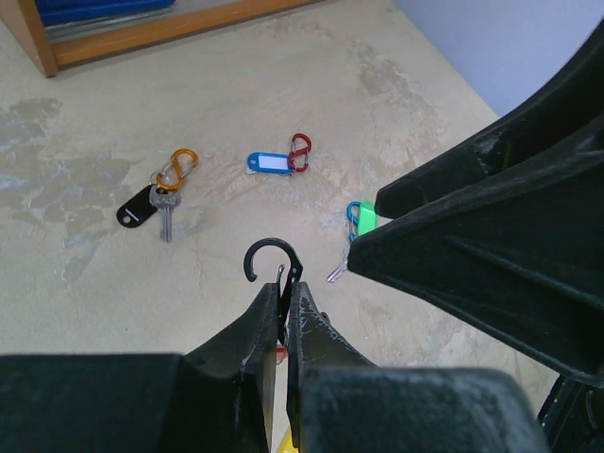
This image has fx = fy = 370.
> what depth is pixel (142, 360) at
3 cm
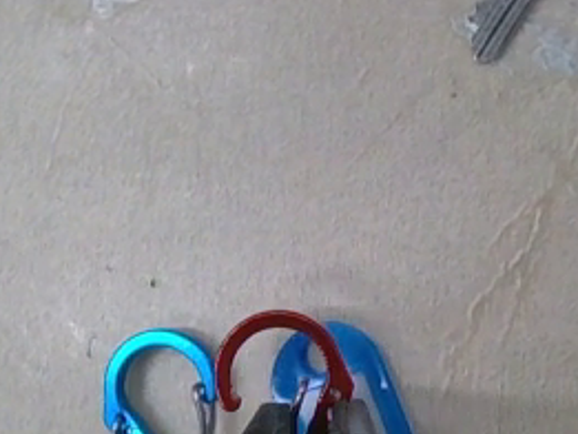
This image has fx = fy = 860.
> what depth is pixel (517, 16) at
16 cm
